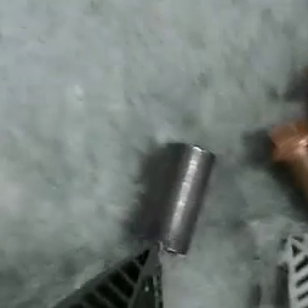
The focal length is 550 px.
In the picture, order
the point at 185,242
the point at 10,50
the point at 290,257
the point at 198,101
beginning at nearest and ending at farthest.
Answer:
the point at 290,257
the point at 185,242
the point at 198,101
the point at 10,50

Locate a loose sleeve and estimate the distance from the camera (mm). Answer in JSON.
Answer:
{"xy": [180, 195], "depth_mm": 183}

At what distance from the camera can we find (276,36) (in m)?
0.207

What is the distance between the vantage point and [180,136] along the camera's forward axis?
201 millimetres

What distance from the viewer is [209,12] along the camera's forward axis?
0.705ft

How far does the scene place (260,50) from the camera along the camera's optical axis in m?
0.206

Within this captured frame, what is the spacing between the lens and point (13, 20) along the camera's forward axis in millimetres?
229

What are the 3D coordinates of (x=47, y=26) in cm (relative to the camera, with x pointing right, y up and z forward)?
(-4.2, 5.1, 22.5)

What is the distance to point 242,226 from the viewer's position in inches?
7.37

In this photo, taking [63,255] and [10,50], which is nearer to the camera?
[63,255]

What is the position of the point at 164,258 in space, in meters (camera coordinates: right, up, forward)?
(0.004, -0.037, 0.189)

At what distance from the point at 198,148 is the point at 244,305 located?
56 millimetres

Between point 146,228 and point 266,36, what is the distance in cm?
8.5

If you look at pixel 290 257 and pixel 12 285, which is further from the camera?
pixel 12 285

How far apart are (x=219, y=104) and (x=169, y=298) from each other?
73 mm

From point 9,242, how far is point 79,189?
1.24 inches

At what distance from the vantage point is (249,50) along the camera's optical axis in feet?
0.679

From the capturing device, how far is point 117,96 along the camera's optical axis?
210 mm
